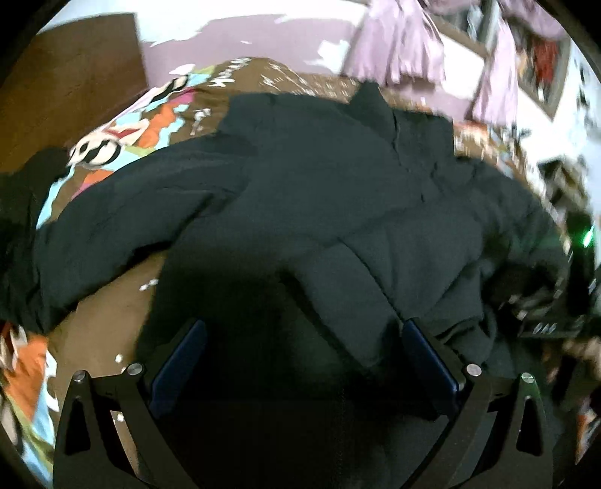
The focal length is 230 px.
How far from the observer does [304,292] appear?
0.112 metres

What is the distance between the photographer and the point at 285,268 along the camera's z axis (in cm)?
12.3

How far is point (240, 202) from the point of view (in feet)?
0.496

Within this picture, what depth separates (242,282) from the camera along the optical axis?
12.2 centimetres

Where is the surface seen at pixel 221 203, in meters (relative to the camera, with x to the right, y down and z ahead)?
(-0.057, -0.035, 0.153)

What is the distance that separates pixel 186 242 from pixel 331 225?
9.5 cm

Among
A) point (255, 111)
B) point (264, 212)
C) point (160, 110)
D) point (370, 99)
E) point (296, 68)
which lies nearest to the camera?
point (264, 212)

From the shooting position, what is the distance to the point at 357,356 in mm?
99

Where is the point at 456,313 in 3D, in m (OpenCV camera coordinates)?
(0.097, 0.038, 0.118)

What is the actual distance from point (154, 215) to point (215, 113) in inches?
14.33

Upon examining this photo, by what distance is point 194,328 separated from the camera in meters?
0.093

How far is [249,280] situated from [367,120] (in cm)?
29.5

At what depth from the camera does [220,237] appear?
5.30 inches

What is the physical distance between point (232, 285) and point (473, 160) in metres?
0.436

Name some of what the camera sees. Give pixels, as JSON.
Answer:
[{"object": "green light", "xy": [586, 240]}]

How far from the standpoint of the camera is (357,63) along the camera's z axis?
0.738m

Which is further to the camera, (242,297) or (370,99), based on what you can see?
(370,99)

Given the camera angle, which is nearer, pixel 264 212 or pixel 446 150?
pixel 264 212
